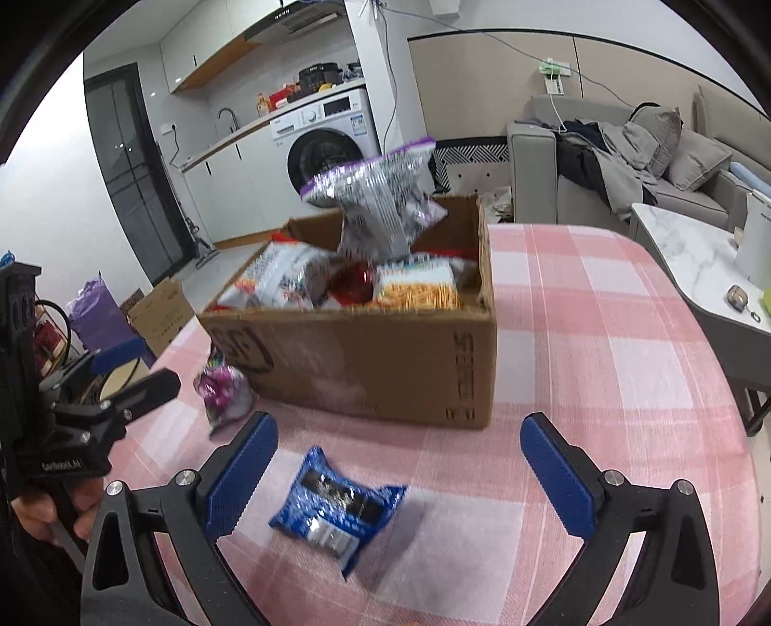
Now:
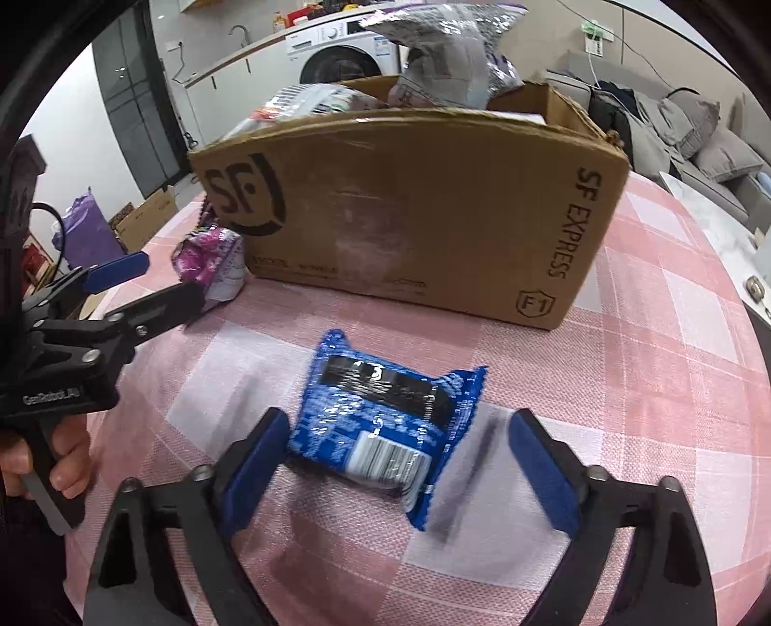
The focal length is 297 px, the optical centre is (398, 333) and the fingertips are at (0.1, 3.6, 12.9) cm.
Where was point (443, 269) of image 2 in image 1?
[388, 400]
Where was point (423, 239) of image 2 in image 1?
[368, 385]
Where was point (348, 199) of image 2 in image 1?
[312, 358]
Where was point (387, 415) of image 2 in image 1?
[335, 510]
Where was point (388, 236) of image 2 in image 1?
[345, 380]
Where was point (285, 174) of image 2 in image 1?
[267, 341]
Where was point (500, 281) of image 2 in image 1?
[430, 404]
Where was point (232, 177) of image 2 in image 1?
[231, 337]
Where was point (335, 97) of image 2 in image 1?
[294, 269]
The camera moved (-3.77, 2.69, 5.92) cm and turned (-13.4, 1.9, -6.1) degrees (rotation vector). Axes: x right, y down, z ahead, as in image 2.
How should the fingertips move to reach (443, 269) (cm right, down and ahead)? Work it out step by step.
Match in image 1: (388, 400)
Lens distortion: small
With the camera's turn undone = (388, 400) rotated by (13.4, -1.9, 6.1) degrees = (375, 328)
Disparity in x = 375 - 443 = -68 px
Pixels from centre = 375 - 398 = -23 px
Depth = (focal length · move right - pixels from centre · move ahead) / disparity = (297 · (-3.77) - (-23) · 5.92) / (-68) = (-1119.69 - (-136.16)) / (-68) = -983.53 / (-68) = 14.5 cm
Right of the camera = (x - centre x) · depth / focal length = (443 - 398) · 14.5 / 297 = 2.2 cm
Down from the camera = (y - centre y) · depth / focal length = (269 - 333) · 14.5 / 297 = -3.1 cm
From the fingertips = (right, down, depth) - fingertips = (2.2, -3.1, 14.5) - (0.1, 3.6, 12.9) = (2.1, -6.7, 1.6) cm
Between the fingers? no
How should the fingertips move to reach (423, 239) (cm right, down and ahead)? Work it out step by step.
Match in image 1: (368, 385)
Lens distortion: small
With the camera's turn undone = (368, 385) rotated by (13.4, -1.9, 6.1) degrees = (357, 311)
Disparity in y = 311 - 239 = 72 px
Pixels from centre = 311 - 333 = -22 px
Depth = (focal length · move down - pixels from centre · move ahead) / disparity = (297 · 2.69 - (-22) · 5.92) / 72 = (798.93 - (-130.24)) / 72 = 929.17 / 72 = 12.9 cm
Right of the camera = (x - centre x) · depth / focal length = (423 - 398) · 12.9 / 297 = 1.1 cm
Down from the camera = (y - centre y) · depth / focal length = (239 - 333) · 12.9 / 297 = -4.1 cm
From the fingertips = (right, down, depth) - fingertips = (1.1, -4.1, 12.9) - (0.1, 3.6, 12.9) = (1.0, -7.7, 0.0) cm
Between the fingers? no
